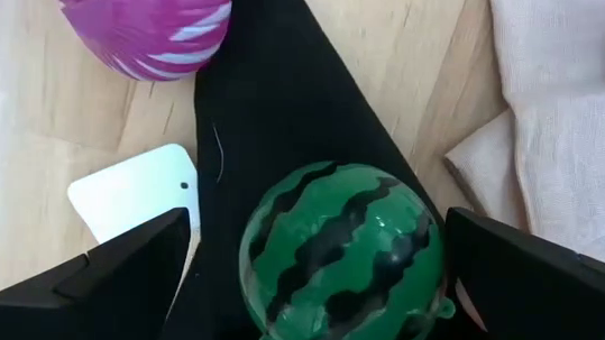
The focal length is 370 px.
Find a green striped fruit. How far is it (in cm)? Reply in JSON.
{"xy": [342, 250], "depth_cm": 8.7}
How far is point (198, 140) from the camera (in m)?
0.138
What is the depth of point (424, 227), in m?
0.093
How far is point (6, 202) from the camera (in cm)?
14.6
